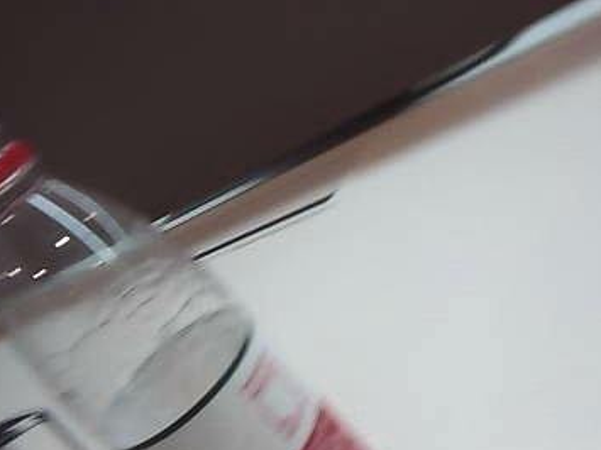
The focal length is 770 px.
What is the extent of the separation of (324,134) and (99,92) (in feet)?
0.855

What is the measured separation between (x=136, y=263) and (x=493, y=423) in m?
0.187

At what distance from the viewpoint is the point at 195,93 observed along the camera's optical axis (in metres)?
0.834

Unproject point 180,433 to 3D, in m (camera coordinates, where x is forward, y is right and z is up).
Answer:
(0.220, -0.035, -0.061)

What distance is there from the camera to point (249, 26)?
0.758 m

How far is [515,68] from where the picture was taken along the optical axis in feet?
2.228

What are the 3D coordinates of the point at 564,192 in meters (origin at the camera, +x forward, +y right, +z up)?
(0.457, 0.155, 0.019)

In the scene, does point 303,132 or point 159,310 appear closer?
point 159,310

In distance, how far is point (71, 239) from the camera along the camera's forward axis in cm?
22.1

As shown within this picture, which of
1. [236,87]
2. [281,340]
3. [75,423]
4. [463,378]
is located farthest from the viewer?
[236,87]

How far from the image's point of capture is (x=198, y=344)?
0.732 feet

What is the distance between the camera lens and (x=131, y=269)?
0.733ft

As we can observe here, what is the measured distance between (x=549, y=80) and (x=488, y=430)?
1.188 feet

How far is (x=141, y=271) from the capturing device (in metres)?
0.224

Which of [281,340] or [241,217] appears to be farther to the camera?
[241,217]

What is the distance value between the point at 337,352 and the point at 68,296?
272mm

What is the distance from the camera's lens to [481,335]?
39.1 centimetres

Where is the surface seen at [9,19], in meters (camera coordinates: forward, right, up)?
(0.846, -0.310, 0.218)

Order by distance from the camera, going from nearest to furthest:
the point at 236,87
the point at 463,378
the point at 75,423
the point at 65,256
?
the point at 65,256
the point at 463,378
the point at 75,423
the point at 236,87

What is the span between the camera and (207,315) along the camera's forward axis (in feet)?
0.749

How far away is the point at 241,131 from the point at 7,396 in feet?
1.314

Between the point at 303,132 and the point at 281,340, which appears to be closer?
the point at 281,340

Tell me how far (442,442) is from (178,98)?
0.587m
